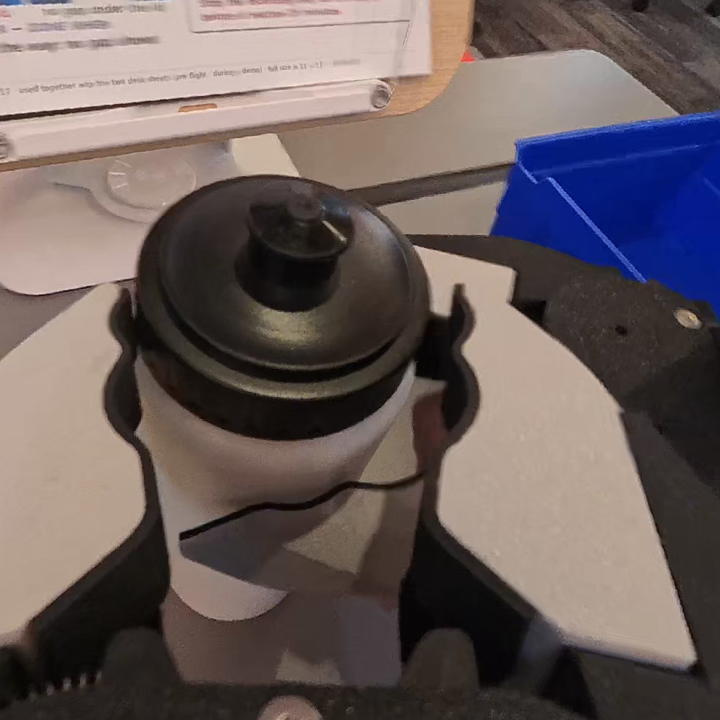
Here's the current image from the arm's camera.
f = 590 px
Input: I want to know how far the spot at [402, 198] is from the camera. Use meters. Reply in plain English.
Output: Looks like 0.473 m.
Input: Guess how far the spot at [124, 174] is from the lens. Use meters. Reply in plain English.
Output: Estimated at 0.401 m.
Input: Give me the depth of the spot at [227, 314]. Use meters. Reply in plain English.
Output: Approximately 0.110 m.
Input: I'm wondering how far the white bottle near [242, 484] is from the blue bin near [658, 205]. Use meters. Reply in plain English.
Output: My estimate is 0.476 m.
